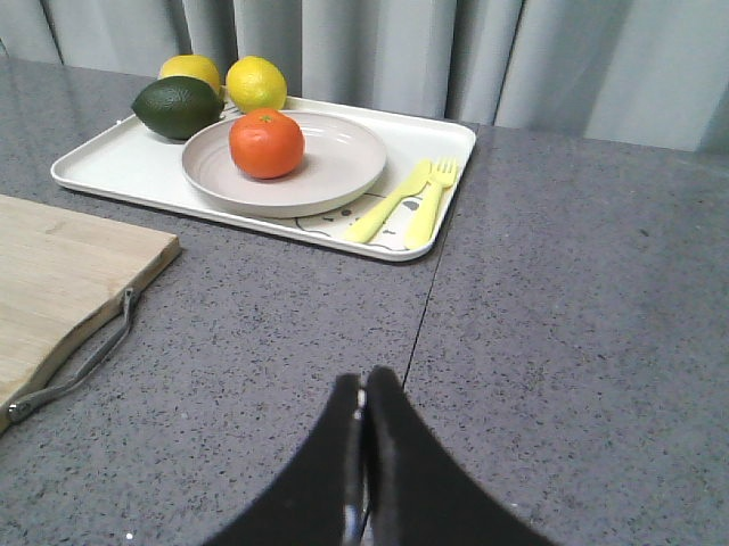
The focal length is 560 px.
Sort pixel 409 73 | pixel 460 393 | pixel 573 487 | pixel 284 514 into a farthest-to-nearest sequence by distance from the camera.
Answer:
pixel 409 73
pixel 460 393
pixel 573 487
pixel 284 514

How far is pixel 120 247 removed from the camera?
17.31 inches

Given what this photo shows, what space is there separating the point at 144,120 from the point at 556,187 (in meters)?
0.433

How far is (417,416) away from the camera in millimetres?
93

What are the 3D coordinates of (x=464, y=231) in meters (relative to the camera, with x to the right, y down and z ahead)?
(0.092, -0.025, 0.499)

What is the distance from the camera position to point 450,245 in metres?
0.482

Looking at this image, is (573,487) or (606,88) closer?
(573,487)

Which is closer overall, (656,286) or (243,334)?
(243,334)

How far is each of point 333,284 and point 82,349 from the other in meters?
0.178

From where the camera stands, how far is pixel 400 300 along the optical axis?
42.3 centimetres

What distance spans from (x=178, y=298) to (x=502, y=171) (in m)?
0.354

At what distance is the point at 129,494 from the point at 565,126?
2.018ft

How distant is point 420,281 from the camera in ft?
1.450

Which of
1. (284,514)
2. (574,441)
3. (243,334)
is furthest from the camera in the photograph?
(243,334)

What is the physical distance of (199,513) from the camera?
0.288m

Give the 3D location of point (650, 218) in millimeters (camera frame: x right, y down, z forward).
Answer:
(270, -38, 526)

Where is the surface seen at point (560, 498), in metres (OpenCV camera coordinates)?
(0.106, 0.127, 0.300)

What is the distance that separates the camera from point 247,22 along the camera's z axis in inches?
27.69

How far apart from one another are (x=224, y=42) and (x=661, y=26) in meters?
0.523

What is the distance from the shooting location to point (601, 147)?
64.3 centimetres

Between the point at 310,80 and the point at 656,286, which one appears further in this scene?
the point at 310,80

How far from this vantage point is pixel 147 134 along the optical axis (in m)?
0.628

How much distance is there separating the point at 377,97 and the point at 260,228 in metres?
0.326
